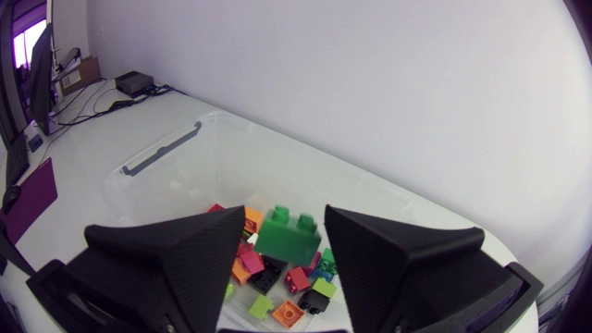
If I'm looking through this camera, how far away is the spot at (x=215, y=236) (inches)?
About 3.0 in
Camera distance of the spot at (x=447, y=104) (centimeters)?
About 32.4 cm
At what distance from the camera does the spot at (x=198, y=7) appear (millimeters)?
About 479 mm
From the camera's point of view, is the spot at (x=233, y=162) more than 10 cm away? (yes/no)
Yes
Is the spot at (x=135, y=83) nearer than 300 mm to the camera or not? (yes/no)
No
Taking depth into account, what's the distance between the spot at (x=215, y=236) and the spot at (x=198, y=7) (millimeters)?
About 673 mm
